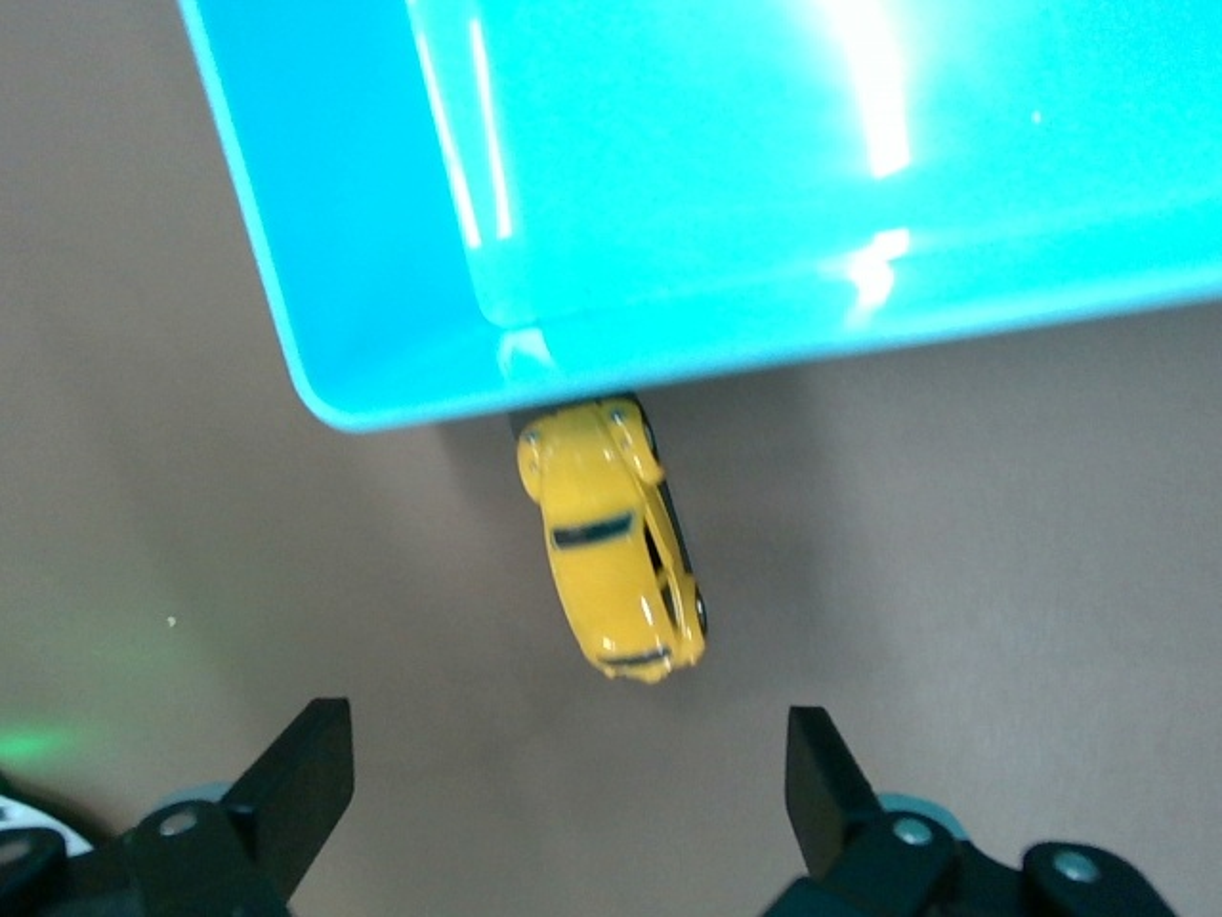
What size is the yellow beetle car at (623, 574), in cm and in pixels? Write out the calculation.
Real size ≈ 10.1 cm
Opposite edges: (571, 407), (656, 678)
Size in pixels = √((656 - 571)² + (678 - 407)²) = 284 px
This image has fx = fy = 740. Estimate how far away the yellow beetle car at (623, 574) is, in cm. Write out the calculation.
Distance from the camera = focal length · real size / size in pixels = 740 · 10.1 / 284 = 26.3 cm
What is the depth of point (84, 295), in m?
0.29
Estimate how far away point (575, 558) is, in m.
0.25
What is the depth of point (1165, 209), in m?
0.21
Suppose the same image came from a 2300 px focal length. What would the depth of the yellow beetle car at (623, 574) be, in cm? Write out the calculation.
Distance from the camera = focal length · real size / size in pixels = 2300 · 10.1 / 284 = 81.8 cm
